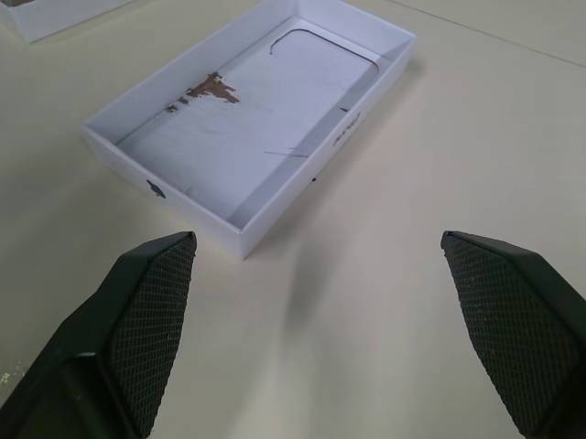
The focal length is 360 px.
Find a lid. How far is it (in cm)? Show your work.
Location: (256, 110)
Edge pixels: (194, 46), (331, 157)
Size in pixels = √((331 − 194)² + (157 − 46)²) = 176 px
True size ≈ 10.8 cm
Distance = focal length × true size ÷ size in pixels = 360 × 10.8 ÷ 176 = 22.1 cm
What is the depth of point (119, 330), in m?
0.06
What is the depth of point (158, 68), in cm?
24.5
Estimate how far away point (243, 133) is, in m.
0.22
